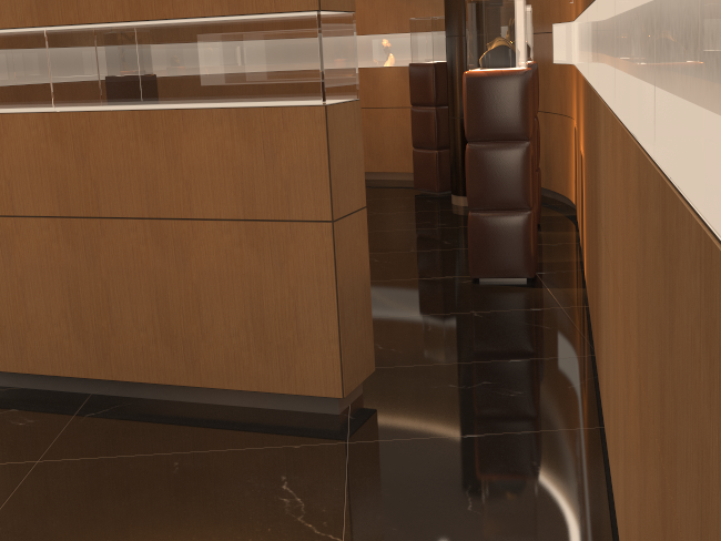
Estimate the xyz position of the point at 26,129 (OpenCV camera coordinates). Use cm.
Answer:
(-163, -69, 489)

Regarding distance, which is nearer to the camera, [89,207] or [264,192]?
[264,192]

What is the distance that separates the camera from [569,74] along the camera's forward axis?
943cm

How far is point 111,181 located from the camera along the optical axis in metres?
4.77

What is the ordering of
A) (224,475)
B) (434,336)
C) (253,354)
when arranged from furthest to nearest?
(434,336), (253,354), (224,475)

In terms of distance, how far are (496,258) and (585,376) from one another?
2.06 m

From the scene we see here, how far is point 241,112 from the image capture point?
14.5 ft

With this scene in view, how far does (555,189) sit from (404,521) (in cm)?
722

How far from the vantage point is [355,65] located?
15.0 ft

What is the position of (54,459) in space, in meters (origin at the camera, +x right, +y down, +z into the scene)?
(-1.31, 0.81, 4.36)

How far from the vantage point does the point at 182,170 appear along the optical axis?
4614 mm

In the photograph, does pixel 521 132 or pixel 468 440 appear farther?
pixel 521 132

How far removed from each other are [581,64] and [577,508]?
3.89 meters

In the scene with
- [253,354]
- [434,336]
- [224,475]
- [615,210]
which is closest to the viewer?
[615,210]

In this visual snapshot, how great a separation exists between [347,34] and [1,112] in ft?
5.87

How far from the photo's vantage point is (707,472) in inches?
47.8

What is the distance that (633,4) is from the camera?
2.23m

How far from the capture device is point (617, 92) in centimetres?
290

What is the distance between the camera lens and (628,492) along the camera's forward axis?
8.76ft

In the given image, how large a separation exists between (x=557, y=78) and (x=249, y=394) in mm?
6265

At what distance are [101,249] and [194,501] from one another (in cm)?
155

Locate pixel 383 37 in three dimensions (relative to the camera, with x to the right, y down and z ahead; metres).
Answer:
(0.29, -2.94, 12.28)

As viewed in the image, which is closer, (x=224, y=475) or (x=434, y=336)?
(x=224, y=475)
